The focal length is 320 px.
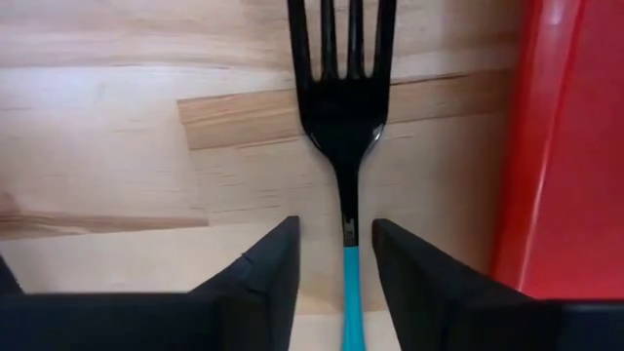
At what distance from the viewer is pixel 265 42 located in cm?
8.8

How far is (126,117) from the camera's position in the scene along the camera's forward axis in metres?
0.100

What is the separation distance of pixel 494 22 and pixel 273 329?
0.094 metres

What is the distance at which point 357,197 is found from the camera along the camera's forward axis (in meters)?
0.105

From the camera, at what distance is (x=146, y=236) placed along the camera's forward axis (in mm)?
119

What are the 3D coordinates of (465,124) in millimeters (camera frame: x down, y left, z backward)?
(-16, -45, -93)

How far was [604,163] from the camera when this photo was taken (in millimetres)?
92

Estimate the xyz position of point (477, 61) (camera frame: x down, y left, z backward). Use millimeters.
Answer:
(-32, -45, -87)

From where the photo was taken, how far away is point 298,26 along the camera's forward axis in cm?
8.7

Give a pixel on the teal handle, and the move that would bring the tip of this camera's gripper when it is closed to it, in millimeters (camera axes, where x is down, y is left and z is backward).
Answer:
[352,298], offset (27, -5, -12)

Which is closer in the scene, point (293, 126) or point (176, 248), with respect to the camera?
point (293, 126)

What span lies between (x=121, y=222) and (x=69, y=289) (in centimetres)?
4.7

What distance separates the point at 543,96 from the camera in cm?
7.7

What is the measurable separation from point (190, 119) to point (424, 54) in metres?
0.072

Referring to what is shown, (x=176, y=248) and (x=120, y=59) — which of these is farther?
(x=176, y=248)

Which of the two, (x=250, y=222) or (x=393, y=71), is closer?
(x=393, y=71)

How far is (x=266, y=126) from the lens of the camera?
9.9 cm

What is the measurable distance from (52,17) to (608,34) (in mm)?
152
